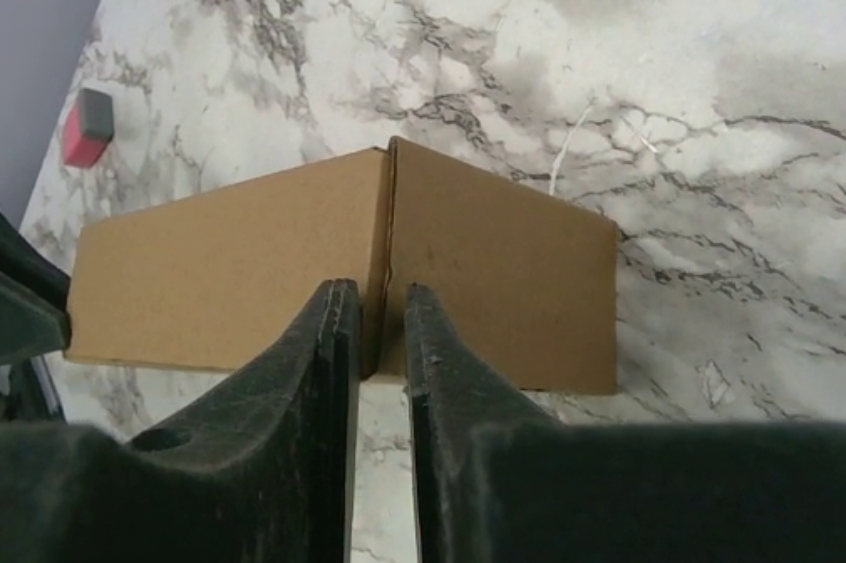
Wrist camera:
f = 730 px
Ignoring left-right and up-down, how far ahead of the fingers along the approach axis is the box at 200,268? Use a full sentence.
Measured along the approach axis, the fingertips are short of the box at 200,268 by 3.8cm.
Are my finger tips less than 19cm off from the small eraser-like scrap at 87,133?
No
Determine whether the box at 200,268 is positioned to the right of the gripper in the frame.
No
